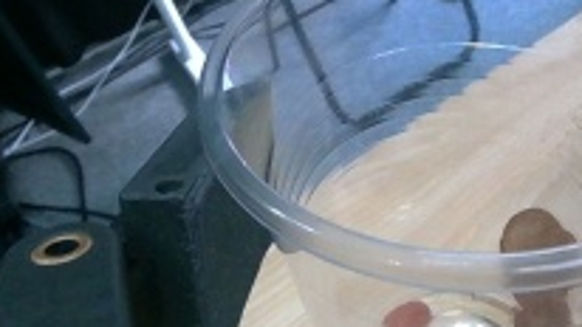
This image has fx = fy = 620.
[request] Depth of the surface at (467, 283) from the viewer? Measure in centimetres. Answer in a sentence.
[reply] In camera coordinates, the surface at (467, 283) has a depth of 6.2 centimetres.
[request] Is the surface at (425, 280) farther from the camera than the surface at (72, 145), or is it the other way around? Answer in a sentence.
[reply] In terms of distance to the camera, between the surface at (425, 280) and the surface at (72, 145) the larger belongs to the surface at (72, 145).
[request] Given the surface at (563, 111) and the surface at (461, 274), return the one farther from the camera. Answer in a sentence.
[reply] Looking at the surface at (563, 111) and the surface at (461, 274), the one further back is the surface at (563, 111).
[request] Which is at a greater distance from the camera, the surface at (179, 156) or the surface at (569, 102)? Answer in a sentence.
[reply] Looking at the surface at (179, 156) and the surface at (569, 102), the one further back is the surface at (569, 102).
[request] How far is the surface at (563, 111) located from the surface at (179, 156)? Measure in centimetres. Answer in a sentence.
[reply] The 3D distance between the surface at (563, 111) and the surface at (179, 156) comes to 8.4 centimetres.
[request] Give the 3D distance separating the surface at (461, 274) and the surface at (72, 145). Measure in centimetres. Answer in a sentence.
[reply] The Euclidean distance from the surface at (461, 274) to the surface at (72, 145) measures 182.9 centimetres.
